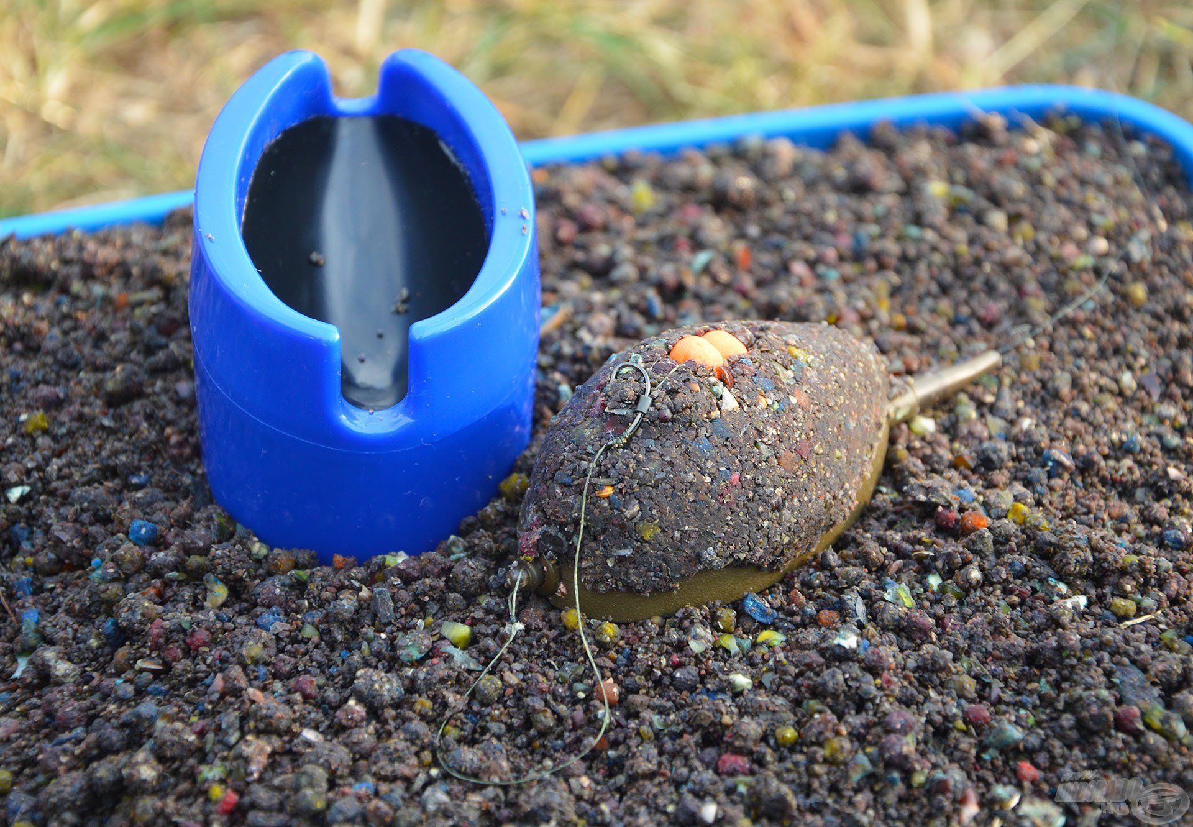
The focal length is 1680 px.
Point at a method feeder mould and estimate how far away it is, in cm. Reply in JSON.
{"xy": [361, 304], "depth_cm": 22.3}
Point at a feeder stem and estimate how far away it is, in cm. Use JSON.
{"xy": [940, 384], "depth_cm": 22.9}
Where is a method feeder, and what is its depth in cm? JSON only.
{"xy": [714, 465], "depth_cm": 19.2}
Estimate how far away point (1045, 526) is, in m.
0.208
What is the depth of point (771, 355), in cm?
20.0
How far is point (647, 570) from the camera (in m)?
0.193
